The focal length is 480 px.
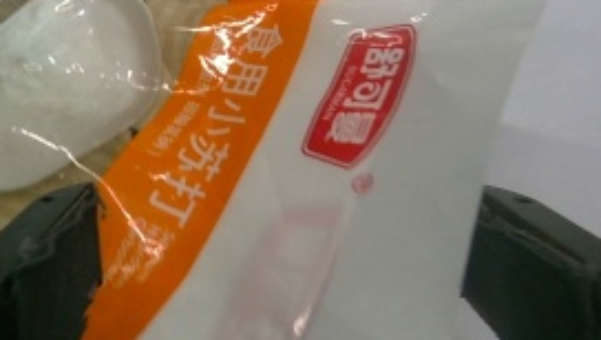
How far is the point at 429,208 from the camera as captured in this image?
0.320 feet

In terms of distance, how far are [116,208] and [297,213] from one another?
0.051m

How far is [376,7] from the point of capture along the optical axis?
14.1 centimetres

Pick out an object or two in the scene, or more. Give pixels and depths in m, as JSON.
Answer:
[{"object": "bag", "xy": [233, 195], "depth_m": 0.122}]

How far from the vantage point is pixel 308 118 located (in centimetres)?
12.6

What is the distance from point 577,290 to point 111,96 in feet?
0.419

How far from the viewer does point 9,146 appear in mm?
136

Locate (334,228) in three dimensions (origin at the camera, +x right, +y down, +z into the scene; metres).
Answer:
(0.007, 0.012, 0.102)

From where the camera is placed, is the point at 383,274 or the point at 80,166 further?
the point at 80,166

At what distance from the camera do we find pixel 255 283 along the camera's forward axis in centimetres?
10.2

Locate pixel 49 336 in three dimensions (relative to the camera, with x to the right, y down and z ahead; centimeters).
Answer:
(-3.9, 2.6, 6.9)

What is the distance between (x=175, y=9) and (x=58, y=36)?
0.134 feet

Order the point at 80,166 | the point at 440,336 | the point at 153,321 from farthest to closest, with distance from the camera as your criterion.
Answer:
1. the point at 80,166
2. the point at 153,321
3. the point at 440,336

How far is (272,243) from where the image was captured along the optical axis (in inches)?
4.21

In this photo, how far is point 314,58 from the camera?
0.447ft

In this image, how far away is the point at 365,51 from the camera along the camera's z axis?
5.11 inches

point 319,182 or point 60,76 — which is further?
point 60,76

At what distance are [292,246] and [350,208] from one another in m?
0.015
